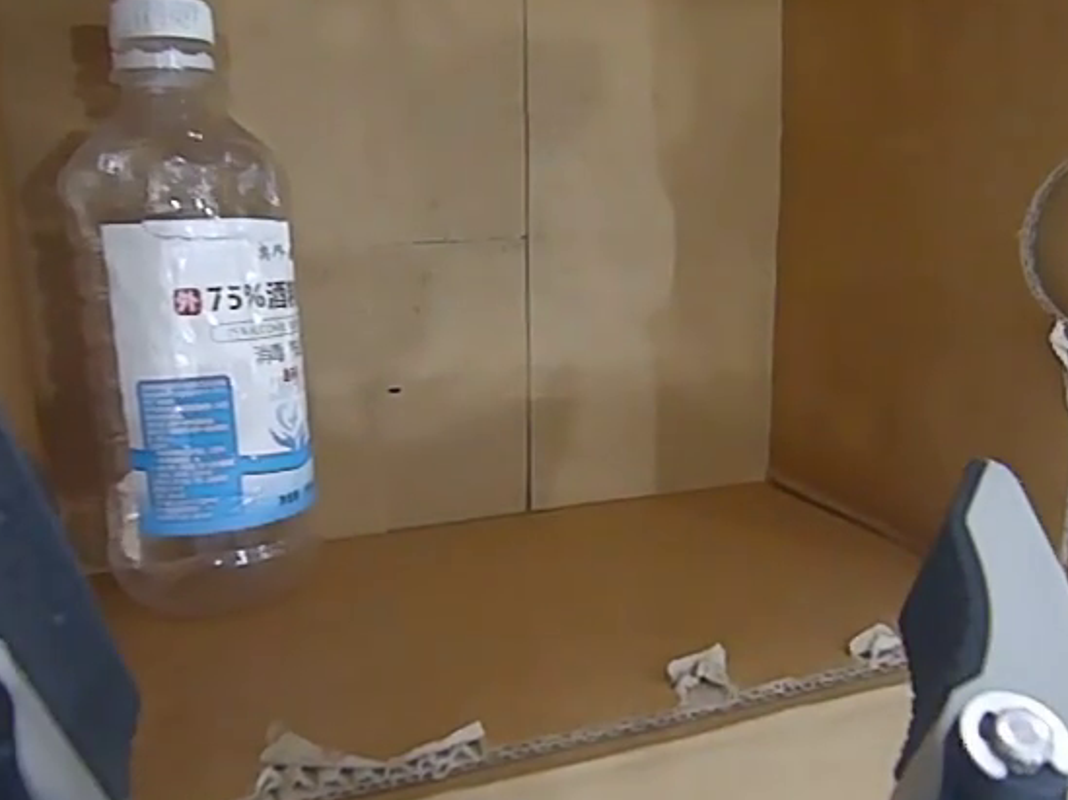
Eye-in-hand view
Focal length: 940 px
Query: When the box at pixel x=775, y=63 is moved to the blue-and-white label, does it go right or left in the photo?
A: left
B: right
Result: A
Query: For a robot that picked up the bottle, which way would it carry it to reach the box at pixel x=775, y=63, left or right in the frame?
A: left
B: right
Result: B
Query: Is the blue-and-white label too wide for a 9.7cm grip?
A: Yes
B: No
Result: B
Query: If the robot picked up the box at pixel x=775, y=63, which way would it have to carry it in the image to reach the bottle, down or up?
A: up
B: down
Result: B
